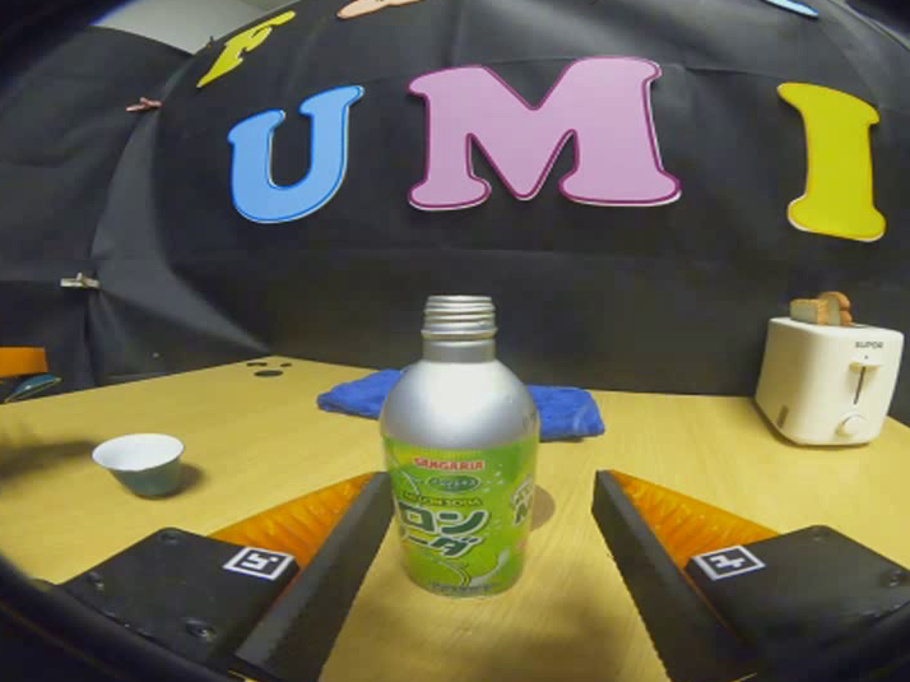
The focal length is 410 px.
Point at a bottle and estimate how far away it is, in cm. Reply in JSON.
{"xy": [460, 412], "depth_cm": 15.4}
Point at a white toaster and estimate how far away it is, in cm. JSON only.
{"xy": [829, 374], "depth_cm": 29.8}
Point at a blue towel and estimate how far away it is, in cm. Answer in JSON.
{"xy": [569, 412], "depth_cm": 44.8}
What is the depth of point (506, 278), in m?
0.593
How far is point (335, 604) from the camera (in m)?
0.078
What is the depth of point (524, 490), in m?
0.172
